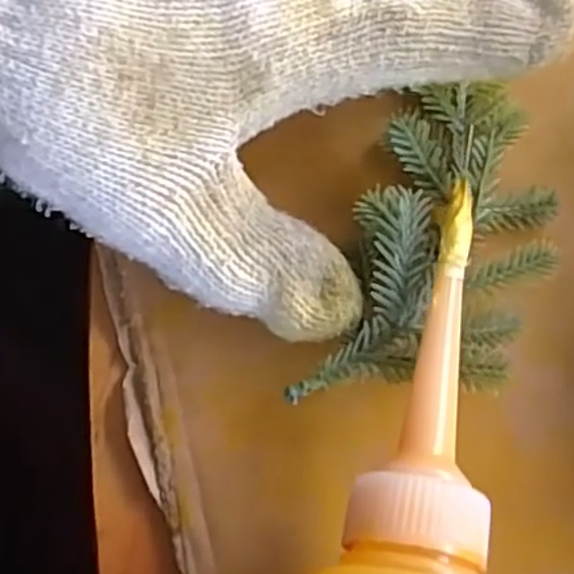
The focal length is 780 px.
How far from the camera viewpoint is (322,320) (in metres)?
0.197

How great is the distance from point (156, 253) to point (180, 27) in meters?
0.053

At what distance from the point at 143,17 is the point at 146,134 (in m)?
0.025

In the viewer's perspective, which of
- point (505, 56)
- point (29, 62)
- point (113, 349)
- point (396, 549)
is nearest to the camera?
point (396, 549)

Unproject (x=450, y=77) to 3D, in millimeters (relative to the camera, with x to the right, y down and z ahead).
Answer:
(42, -54, 196)

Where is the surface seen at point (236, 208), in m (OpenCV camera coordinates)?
(-0.012, -0.020, 0.192)

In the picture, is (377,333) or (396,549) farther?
(377,333)

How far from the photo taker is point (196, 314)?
0.716 feet

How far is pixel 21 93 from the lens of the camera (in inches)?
6.87

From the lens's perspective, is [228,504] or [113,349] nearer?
[228,504]

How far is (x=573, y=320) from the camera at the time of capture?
21.0 centimetres

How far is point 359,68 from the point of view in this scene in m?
0.188

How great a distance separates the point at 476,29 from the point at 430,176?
4.1 centimetres

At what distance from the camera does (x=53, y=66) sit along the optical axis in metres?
0.172

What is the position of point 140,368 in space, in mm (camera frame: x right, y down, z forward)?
(-39, 22, 219)

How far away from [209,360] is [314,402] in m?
0.031

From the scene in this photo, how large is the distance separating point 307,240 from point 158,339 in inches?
2.06

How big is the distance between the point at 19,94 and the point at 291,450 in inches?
4.20

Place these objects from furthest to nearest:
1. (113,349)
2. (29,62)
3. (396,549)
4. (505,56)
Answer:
(113,349) > (505,56) > (29,62) > (396,549)

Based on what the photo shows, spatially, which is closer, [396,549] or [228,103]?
[396,549]

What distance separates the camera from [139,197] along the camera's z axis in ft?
0.609

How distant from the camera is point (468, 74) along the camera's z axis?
19.7cm

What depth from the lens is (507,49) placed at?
194 millimetres
